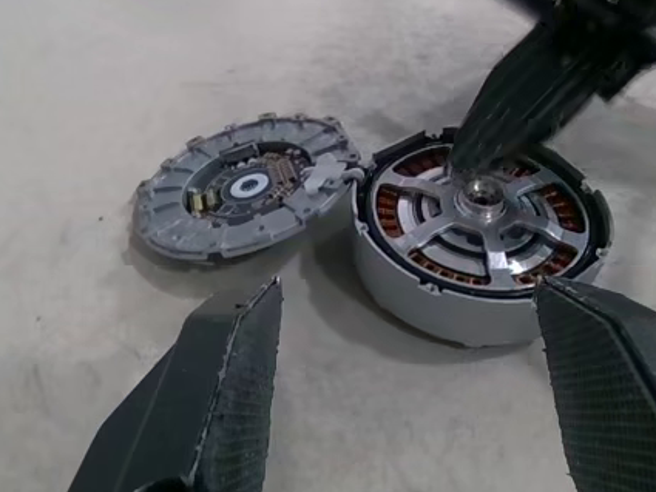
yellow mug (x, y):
not in this picture
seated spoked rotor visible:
yes
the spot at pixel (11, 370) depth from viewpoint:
190mm
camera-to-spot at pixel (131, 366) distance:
190mm
